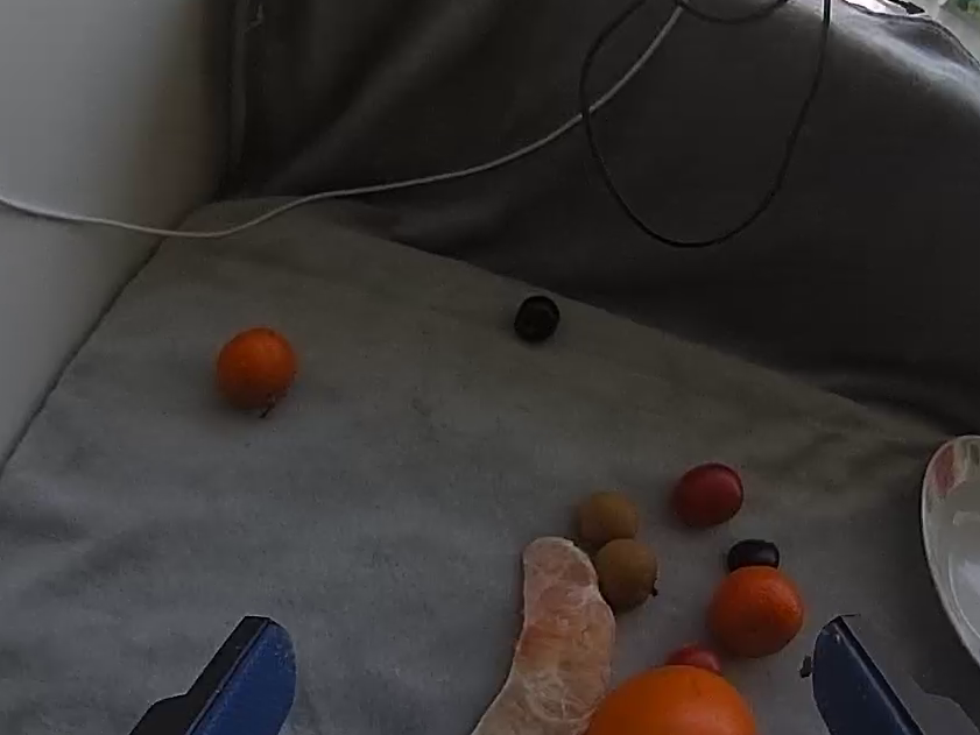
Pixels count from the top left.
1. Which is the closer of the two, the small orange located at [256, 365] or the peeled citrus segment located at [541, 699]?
Going with the peeled citrus segment.
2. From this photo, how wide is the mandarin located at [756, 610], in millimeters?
About 42 mm, judging by the image.
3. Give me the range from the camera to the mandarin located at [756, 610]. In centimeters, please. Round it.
29 cm or so.
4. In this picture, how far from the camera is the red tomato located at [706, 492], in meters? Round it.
Around 0.33 m.
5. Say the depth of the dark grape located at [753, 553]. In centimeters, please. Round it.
It's about 33 cm away.
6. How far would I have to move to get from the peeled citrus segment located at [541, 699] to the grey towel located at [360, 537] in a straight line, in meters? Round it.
Around 0.10 m, point to point.
